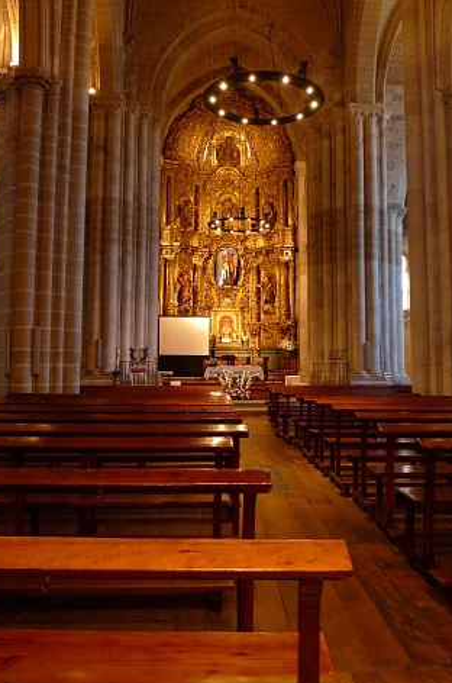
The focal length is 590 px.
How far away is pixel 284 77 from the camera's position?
10.9 m

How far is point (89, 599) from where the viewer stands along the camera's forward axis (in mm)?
3109

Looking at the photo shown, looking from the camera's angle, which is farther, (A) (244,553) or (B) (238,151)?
(B) (238,151)

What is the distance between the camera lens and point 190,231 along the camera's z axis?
2641cm

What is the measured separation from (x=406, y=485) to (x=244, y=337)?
21.0 meters

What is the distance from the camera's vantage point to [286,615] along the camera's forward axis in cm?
300

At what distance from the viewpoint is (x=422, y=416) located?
4.68 metres

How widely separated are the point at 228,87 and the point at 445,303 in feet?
20.5

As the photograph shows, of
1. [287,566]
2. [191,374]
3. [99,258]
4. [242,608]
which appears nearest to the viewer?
[287,566]

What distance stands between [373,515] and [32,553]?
3.80m

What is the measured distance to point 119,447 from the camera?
3332 millimetres

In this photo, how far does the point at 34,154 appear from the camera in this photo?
30.0ft

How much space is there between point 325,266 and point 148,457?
43.5 feet

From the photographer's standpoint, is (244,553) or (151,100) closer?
(244,553)

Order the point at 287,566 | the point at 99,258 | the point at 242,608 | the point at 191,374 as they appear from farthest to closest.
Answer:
1. the point at 191,374
2. the point at 99,258
3. the point at 242,608
4. the point at 287,566

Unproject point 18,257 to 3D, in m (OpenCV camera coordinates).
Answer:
(-3.16, -1.28, 9.08)

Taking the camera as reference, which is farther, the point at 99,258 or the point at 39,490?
the point at 99,258

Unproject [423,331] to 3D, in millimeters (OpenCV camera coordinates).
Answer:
(3451, -180, 10233)

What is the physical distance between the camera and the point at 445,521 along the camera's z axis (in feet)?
15.5

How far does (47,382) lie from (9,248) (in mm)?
2124

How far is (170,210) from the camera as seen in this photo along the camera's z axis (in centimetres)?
2602

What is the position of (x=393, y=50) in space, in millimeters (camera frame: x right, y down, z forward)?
(5111, -8900, 17591)

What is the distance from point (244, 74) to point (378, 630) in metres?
10.4
